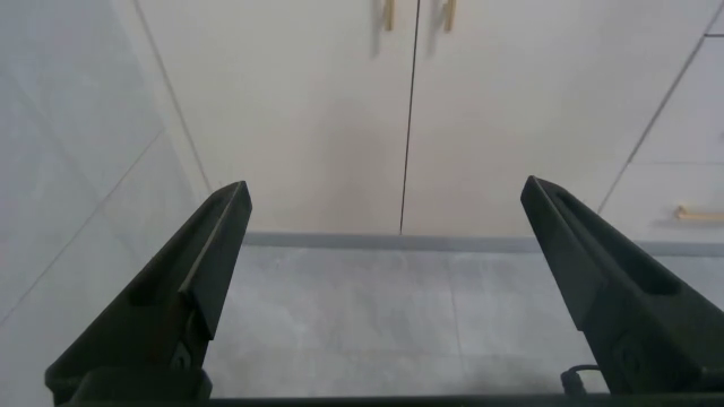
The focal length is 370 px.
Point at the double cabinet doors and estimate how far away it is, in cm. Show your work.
Location: (339, 113)
Opposite edges: (183, 118), (651, 118)
Apparent span = 651 - 183 = 468 px
Real span ≈ 83.1 cm
Distance = focal length · real span / apparent span = 370 · 83.1 / 468 = 65.7 cm
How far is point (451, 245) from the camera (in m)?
0.981
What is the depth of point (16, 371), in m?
0.389
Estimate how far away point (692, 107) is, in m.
0.630
